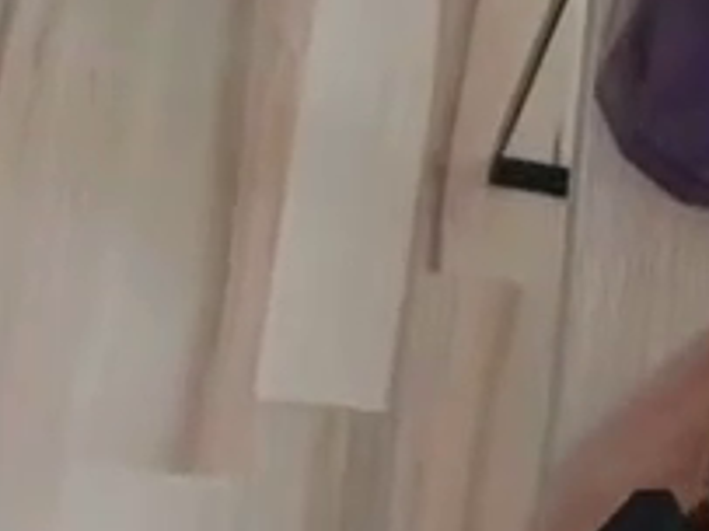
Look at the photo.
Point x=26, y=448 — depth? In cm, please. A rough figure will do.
37
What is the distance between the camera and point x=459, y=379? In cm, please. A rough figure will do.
38
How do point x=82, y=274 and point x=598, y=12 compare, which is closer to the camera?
point x=598, y=12
